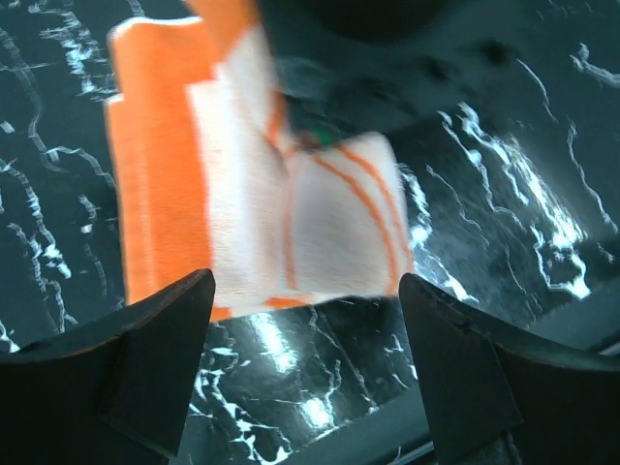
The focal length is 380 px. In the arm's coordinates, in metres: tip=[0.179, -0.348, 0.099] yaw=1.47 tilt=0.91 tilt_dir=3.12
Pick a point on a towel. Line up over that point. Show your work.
Towel: pixel (294, 227)
Going straight down, the gripper lands at: (312, 280)
Error right in the image ~ -0.008 m
Error up in the image ~ 0.024 m
Image right, in the arm's axes = (cos(yaw), sin(yaw)) = (cos(1.47), sin(1.47)) = (0.101, 0.995)
Image up, in the arm's axes = (-sin(yaw), cos(yaw)) = (-0.995, 0.101)
Move = error right * image right + error up * image up = -0.008 * (0.101, 0.995) + 0.024 * (-0.995, 0.101) = (-0.025, -0.006) m
New position = tip + move = (0.179, -0.348) + (-0.025, -0.006) = (0.154, -0.354) m
Distance to move = sqrt((-0.025)**2 + (-0.006)**2) = 0.026 m
Lined up already (within 0.02 m)? 0.026 >= 0.02, so no
